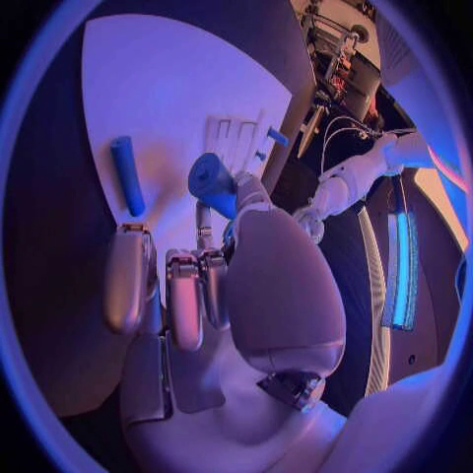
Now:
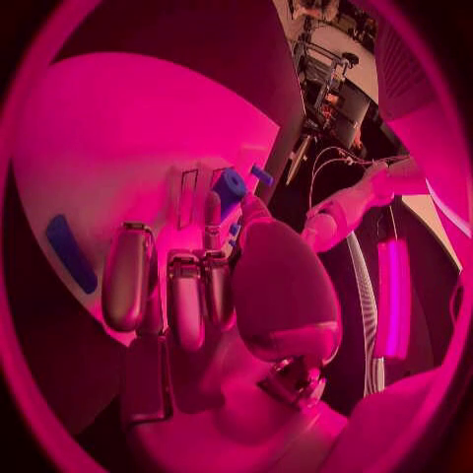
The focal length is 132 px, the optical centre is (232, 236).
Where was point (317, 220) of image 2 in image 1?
[329, 184]
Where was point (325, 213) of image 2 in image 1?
[337, 178]
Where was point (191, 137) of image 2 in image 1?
[224, 95]
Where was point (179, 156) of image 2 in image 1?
[215, 109]
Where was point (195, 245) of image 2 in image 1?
hidden
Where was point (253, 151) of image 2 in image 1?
[269, 115]
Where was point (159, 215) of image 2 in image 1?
[196, 158]
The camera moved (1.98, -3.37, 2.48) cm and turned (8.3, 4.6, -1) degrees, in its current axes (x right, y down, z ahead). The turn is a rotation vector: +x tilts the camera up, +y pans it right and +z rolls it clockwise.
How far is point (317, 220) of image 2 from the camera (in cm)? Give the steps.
Match in image 1: (329, 184)
Lens distortion: too large to triangulate
Depth by eye ≈ 31.7 cm
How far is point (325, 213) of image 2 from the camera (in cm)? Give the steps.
Match in image 1: (337, 178)
Lens distortion: too large to triangulate
Depth by eye ≈ 32.6 cm
